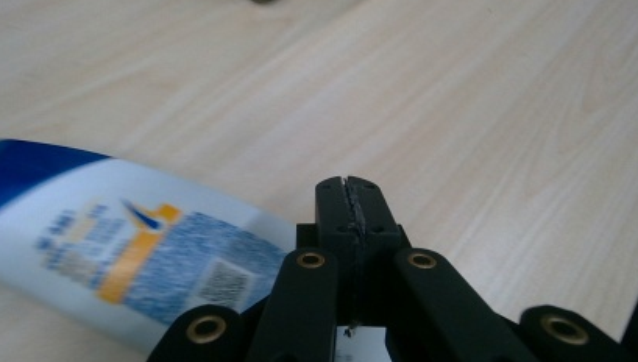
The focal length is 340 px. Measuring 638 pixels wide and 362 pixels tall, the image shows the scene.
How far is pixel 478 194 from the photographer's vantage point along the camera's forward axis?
17.8 cm

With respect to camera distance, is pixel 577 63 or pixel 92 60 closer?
pixel 92 60

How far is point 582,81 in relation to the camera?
22.5 centimetres

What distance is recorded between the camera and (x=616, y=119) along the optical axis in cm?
21.6

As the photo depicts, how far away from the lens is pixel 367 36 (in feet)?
0.683

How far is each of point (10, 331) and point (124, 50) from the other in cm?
13.5

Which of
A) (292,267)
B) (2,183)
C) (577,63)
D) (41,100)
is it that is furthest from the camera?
(577,63)

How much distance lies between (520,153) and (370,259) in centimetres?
15.7

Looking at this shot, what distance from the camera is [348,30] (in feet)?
0.680

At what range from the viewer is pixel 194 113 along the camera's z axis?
16.8 centimetres

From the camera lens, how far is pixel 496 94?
207 millimetres

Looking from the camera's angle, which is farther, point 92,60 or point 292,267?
point 92,60

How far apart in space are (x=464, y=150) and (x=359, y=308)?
137 mm

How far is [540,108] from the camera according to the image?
209 mm

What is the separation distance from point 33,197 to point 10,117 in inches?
2.80

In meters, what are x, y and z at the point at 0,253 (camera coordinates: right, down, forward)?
(-0.103, 0.024, 0.107)

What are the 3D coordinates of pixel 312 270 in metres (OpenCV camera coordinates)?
(-0.001, 0.018, 0.068)
